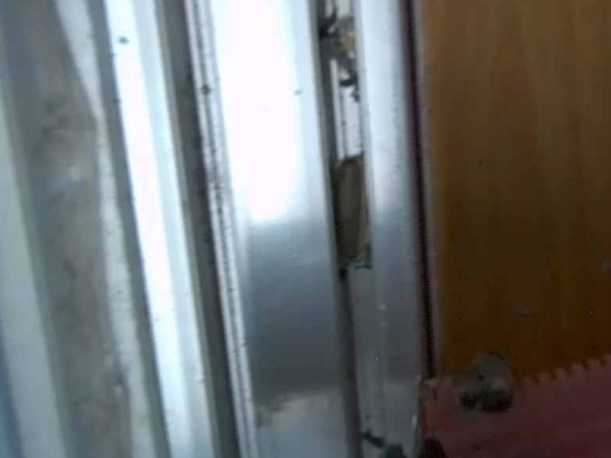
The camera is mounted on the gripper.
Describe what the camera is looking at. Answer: This is a blurry close-up of shiny silver metal strips running up and down, with dirt along their edges and a narrow gap between two of them. A brown, wood-like panel fills the right side. Part of a reddish item with a jagged edge shows at the bottom right.
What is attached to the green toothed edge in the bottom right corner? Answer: The toothed edge is pinkish red, not green; a roundish, dirty greyish lump is by it.
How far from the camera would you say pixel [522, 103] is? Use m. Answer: Looks like 0.107 m.
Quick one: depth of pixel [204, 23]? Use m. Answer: Maybe 0.107 m.
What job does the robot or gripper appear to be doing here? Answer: The task isn't clear from this photo, as it only shows a close view of a metal frame with no handling under way.
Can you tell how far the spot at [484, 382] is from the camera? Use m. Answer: Estimated at 0.120 m.
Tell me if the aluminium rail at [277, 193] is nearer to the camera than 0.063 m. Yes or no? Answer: No.
